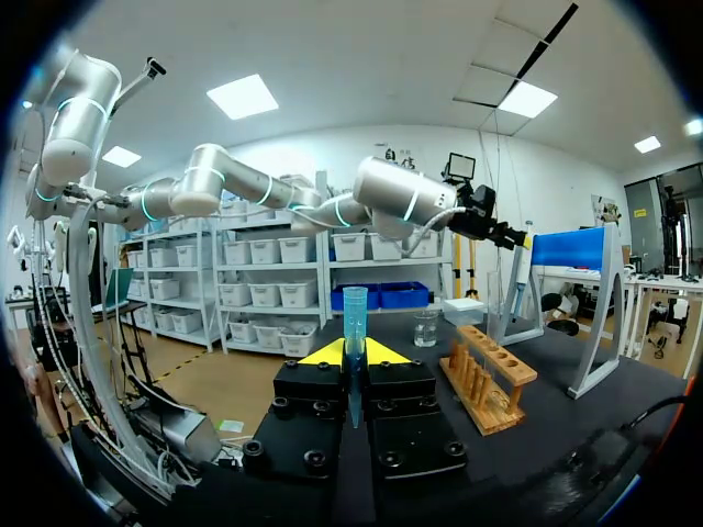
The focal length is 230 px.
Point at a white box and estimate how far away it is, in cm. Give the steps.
Location: (347, 244)
Endpoints: (334, 247), (364, 247)
Apparent size = 364 - 334 = 30 px
Real size ≈ 25.4 cm
Distance from the camera = focal length · real size / apparent size = 230 · 25.4 / 30 = 194.7 cm
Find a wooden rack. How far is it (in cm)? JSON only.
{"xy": [494, 411], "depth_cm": 22.8}
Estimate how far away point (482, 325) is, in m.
0.636
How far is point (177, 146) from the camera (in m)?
2.295
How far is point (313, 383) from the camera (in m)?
0.075
